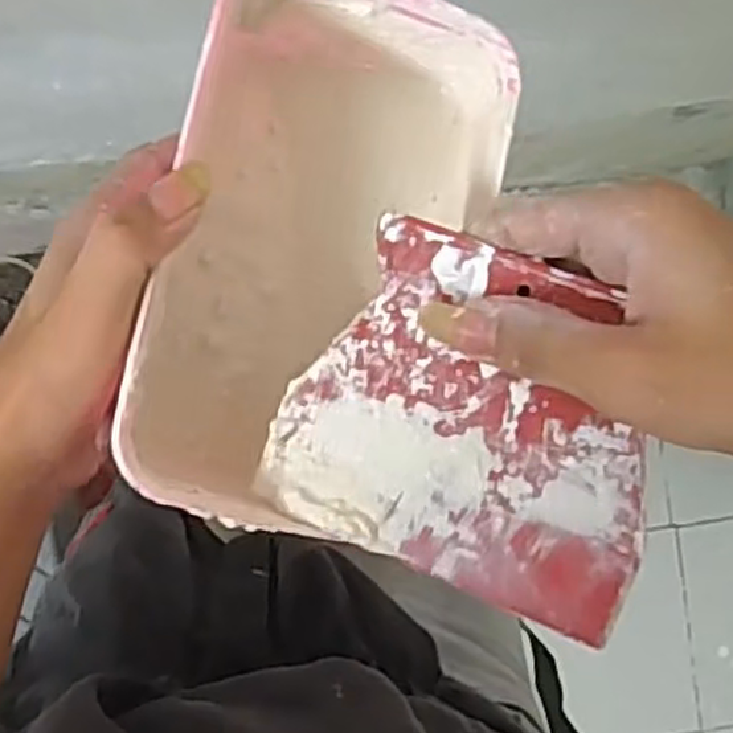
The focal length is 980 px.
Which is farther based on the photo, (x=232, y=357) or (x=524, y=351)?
(x=232, y=357)

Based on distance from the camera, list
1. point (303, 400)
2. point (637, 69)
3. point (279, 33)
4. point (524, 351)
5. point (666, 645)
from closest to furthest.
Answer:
1. point (524, 351)
2. point (303, 400)
3. point (279, 33)
4. point (637, 69)
5. point (666, 645)

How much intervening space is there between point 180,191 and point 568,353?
0.422 feet

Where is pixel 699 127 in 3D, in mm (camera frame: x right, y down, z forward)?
(376, -270, 1131)

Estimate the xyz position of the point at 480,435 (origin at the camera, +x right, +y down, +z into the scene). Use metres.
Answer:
(0.037, 0.022, 0.316)

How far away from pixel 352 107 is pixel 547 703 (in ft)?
1.292

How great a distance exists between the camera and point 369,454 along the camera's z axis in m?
0.325

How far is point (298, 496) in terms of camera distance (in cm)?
32.5

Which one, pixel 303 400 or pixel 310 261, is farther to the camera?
pixel 310 261

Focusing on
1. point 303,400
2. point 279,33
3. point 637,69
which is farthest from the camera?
point 637,69

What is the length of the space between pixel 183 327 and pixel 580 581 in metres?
0.177

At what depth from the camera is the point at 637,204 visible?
11.18 inches

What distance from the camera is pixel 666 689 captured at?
1.473 meters

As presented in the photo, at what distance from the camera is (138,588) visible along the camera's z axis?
455 millimetres

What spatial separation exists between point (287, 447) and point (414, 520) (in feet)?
0.163

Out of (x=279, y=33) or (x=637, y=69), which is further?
(x=637, y=69)

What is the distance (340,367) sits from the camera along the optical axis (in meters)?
0.329

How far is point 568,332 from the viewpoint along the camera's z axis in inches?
11.46

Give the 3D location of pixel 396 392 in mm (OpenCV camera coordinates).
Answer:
(10, 9, 324)

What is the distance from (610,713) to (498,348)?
137.5 cm

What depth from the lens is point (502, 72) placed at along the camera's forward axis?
0.352 metres

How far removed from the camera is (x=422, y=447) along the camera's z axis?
1.052 ft
